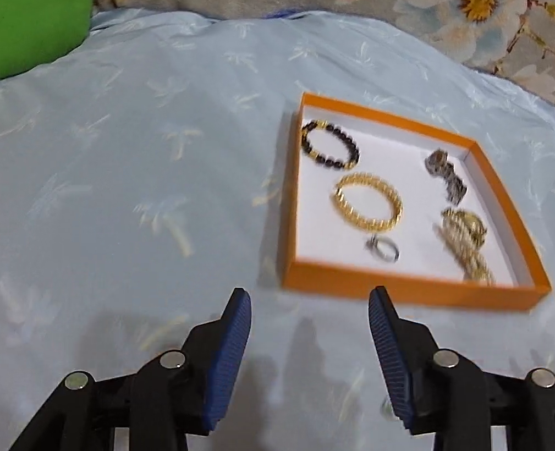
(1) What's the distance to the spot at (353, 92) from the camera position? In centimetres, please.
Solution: The spot at (353, 92) has a depth from the camera of 38.4 cm.
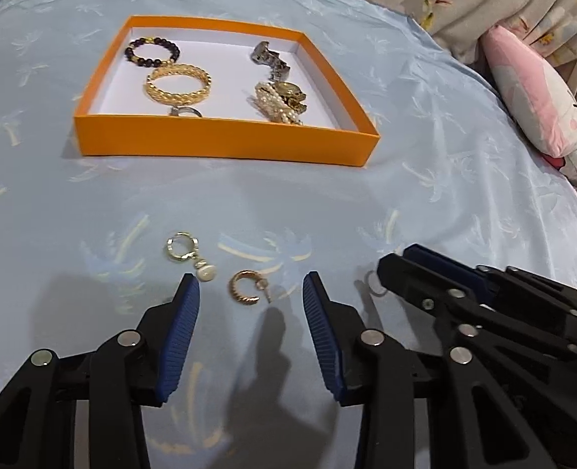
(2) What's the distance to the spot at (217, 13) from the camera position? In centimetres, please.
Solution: The spot at (217, 13) has a depth from the camera of 32.7 cm.
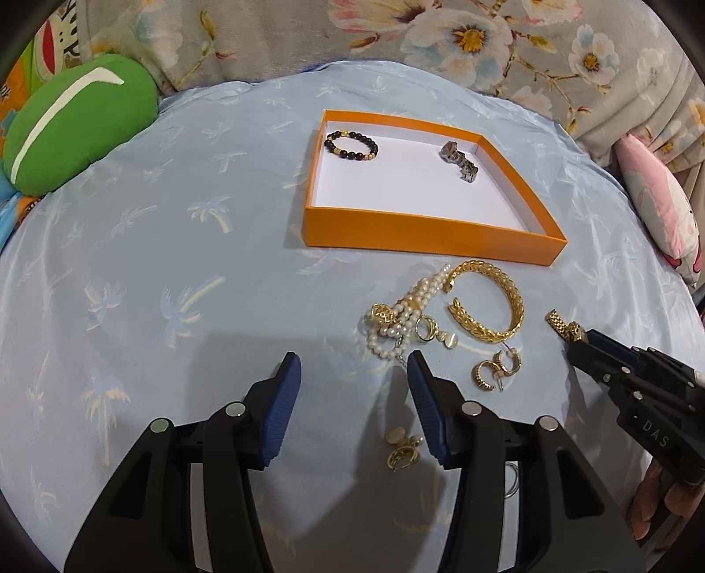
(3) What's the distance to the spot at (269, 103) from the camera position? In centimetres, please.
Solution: The spot at (269, 103) has a depth from the camera of 32.0 cm.
